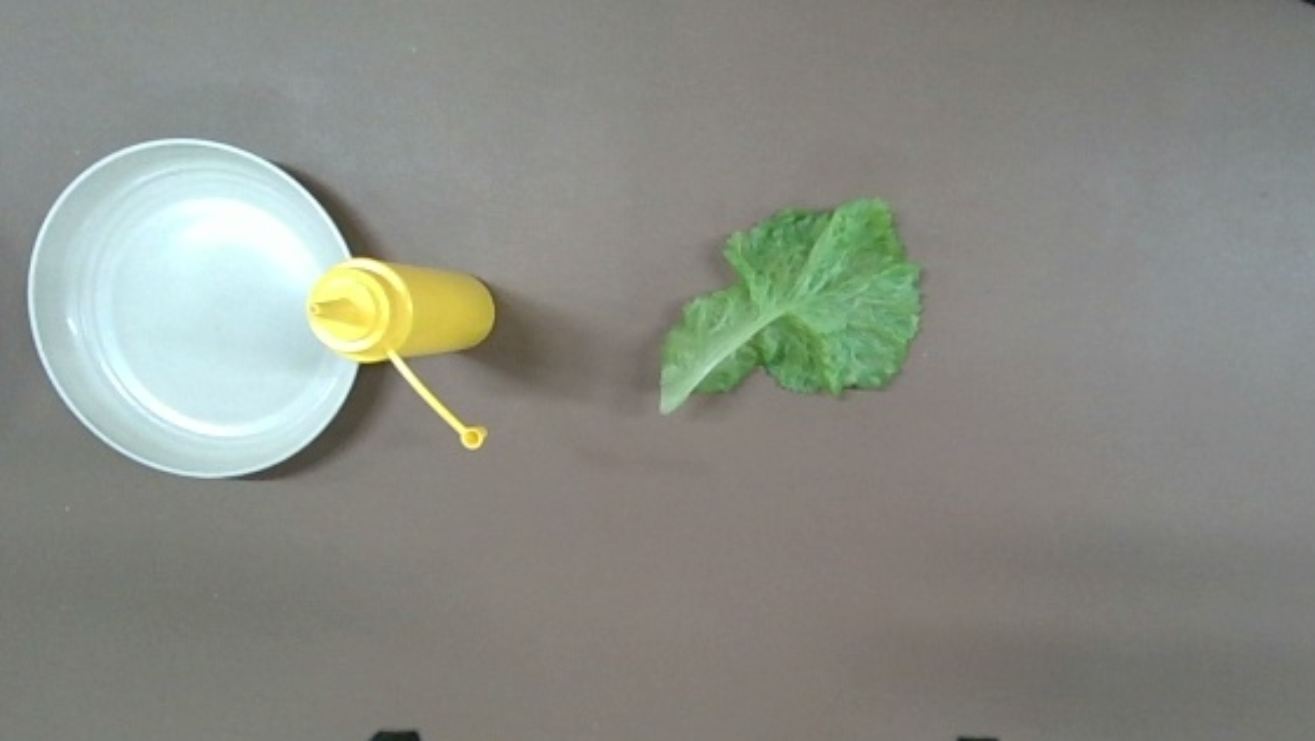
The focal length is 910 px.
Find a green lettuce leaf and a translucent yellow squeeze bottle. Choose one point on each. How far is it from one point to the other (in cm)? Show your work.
Green lettuce leaf: pixel (821, 308), depth ≈ 53.1 cm
Translucent yellow squeeze bottle: pixel (371, 308), depth ≈ 40.1 cm
Difference in the image plane ≈ 20.9 cm
Depth difference = 53.1 - 40.1 = 13.0 cm
Straight-line distance = √(difference in the image plane² + depth difference²) = √(20.9² + 13.0²) = 24.6 cm
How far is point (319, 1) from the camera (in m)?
0.53
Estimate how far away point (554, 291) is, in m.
0.55
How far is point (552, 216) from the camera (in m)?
0.55
